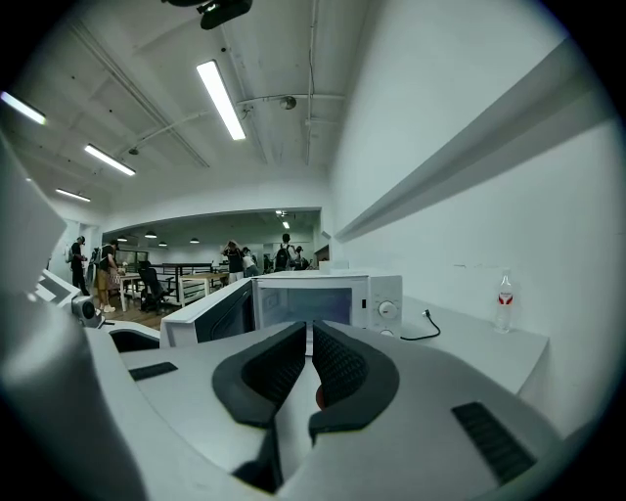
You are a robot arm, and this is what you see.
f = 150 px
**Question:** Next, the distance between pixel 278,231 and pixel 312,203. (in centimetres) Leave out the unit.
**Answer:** 219.2

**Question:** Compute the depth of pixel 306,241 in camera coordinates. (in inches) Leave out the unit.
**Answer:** 194.9

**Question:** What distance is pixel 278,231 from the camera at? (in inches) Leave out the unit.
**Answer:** 187.5

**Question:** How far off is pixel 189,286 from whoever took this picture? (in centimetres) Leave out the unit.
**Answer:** 306.9

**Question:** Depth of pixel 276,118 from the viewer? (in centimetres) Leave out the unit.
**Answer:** 187.7

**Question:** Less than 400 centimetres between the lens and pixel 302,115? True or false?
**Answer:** True

